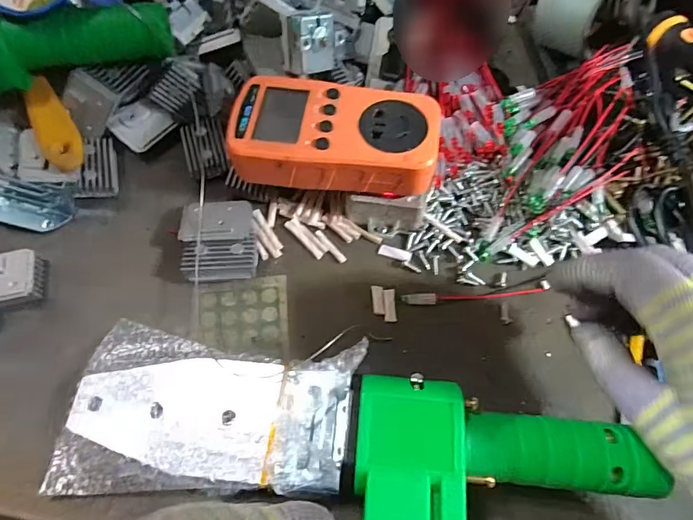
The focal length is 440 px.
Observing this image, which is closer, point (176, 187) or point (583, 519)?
point (583, 519)

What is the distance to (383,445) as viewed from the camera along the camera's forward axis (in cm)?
20.6

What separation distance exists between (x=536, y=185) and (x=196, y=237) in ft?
0.765

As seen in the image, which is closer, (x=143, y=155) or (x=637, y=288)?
(x=637, y=288)

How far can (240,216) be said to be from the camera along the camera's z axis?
0.296 m

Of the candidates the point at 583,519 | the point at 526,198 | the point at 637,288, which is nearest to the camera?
the point at 637,288

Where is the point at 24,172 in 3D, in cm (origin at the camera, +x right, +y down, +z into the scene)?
(-20.8, -5.6, 28.3)

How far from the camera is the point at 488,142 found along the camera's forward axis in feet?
1.023

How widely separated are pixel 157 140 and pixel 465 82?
9.22 inches

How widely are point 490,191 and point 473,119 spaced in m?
0.053

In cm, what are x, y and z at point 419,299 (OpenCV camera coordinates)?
(4.8, 2.6, 28.9)

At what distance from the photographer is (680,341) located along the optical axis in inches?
6.70

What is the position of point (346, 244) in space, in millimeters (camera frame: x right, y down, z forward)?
(0, -11, 306)

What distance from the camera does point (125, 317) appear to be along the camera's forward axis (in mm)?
276

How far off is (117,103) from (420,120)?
0.708 ft

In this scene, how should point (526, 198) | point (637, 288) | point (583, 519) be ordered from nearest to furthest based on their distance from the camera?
1. point (637, 288)
2. point (583, 519)
3. point (526, 198)

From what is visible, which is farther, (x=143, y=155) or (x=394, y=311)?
(x=143, y=155)

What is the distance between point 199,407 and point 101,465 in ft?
0.188

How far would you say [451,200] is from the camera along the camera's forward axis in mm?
320

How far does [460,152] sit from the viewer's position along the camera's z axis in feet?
1.011

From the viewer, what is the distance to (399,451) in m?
0.205

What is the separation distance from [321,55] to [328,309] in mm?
172

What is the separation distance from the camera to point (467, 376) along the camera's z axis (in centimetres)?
27.2
